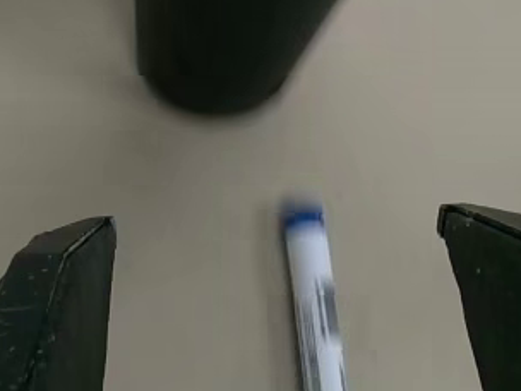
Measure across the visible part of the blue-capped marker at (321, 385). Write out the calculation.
Real span ≈ 1.5 cm
Endpoints: (301, 389), (347, 382)
Apparent span = √((347 - 301)² + (389 - 382)²) = 47 px
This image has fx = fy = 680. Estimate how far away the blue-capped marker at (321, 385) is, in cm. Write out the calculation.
Depth = focal length × real span / apparent span = 680 × 1.5 / 47 = 21.7 cm
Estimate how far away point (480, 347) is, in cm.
9.4
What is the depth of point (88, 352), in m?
0.082
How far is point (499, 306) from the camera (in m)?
0.088
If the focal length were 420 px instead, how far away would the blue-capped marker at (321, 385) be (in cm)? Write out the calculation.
Depth = focal length × real span / apparent span = 420 × 1.5 / 47 = 13.4 cm
